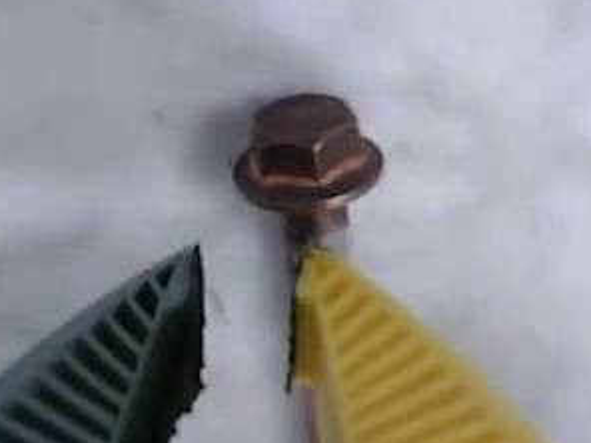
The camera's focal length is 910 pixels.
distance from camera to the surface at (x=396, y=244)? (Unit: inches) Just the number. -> 5.3
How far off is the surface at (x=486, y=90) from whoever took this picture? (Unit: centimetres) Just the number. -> 12.5
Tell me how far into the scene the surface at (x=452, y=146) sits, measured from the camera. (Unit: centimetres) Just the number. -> 12.8
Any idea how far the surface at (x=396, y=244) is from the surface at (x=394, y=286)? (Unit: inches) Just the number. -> 0.3
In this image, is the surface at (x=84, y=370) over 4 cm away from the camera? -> yes
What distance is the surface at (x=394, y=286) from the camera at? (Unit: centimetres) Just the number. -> 13.9
